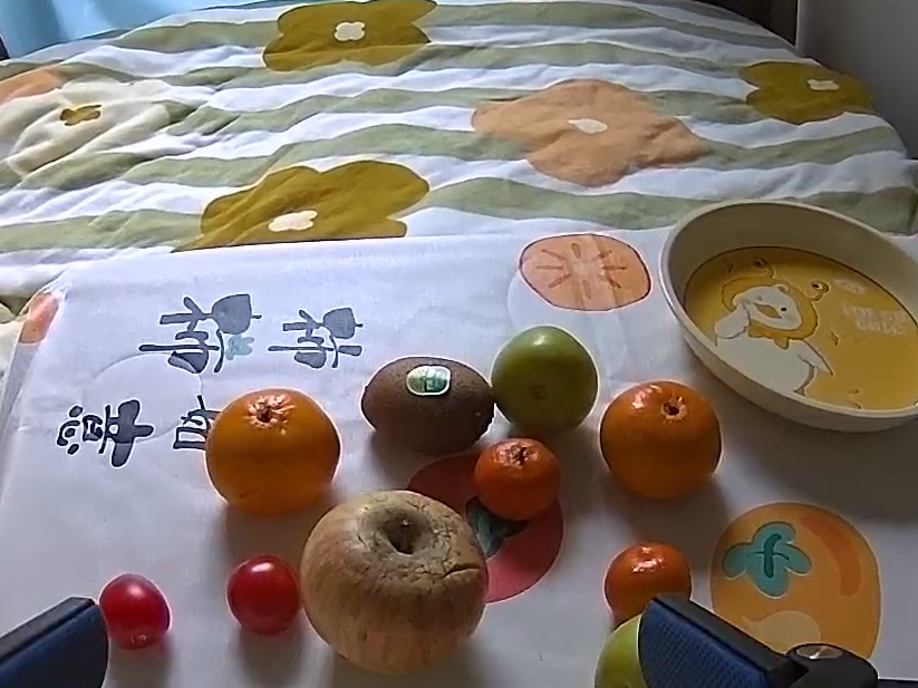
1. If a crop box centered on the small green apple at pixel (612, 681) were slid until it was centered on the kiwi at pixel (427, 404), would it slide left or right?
Left.
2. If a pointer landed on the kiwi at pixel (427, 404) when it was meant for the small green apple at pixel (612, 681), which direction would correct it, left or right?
Right.
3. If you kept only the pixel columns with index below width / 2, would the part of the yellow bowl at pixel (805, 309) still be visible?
No.
